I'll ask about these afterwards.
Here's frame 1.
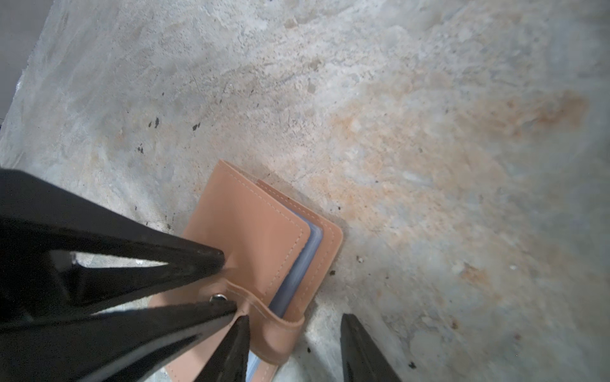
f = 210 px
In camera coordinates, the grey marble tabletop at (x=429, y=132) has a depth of 9.5 cm.
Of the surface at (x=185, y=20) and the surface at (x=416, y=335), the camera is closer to the surface at (x=416, y=335).
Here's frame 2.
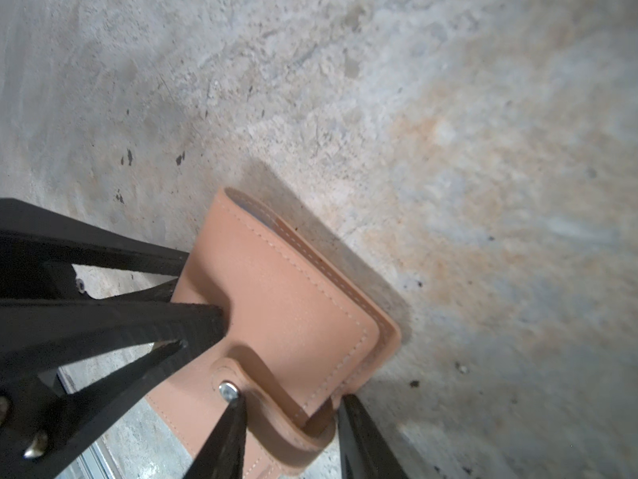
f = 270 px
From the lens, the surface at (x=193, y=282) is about 10.4 cm away.
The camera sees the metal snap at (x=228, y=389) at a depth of 9.1 cm.
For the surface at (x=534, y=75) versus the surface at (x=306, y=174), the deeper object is the surface at (x=306, y=174).
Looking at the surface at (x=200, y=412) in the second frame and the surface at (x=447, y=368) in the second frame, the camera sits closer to the surface at (x=447, y=368) in the second frame.
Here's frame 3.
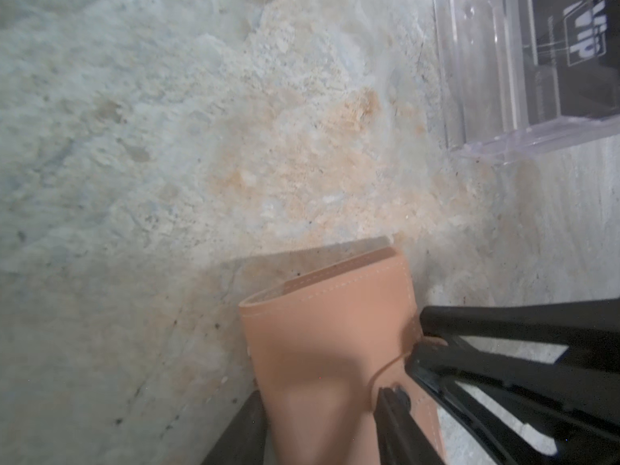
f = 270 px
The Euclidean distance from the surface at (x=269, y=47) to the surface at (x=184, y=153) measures 5.2 cm.
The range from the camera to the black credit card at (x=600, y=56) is 13.3 cm.
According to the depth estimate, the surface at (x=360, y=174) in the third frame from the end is 10.4 cm from the camera.
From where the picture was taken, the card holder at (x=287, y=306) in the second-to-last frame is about 8.8 cm away.
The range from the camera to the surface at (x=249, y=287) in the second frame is 9.3 cm.
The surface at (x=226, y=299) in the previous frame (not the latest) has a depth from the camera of 9.7 cm.
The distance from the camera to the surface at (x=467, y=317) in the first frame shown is 8.1 cm.
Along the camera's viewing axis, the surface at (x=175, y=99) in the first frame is 17.0 cm out.
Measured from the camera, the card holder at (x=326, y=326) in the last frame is 9.0 cm away.
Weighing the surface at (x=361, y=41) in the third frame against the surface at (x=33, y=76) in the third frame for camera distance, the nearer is the surface at (x=33, y=76) in the third frame.
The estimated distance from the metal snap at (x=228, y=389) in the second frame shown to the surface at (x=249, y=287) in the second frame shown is 3.5 cm.
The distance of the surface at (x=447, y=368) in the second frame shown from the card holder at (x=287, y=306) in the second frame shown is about 5.1 cm.
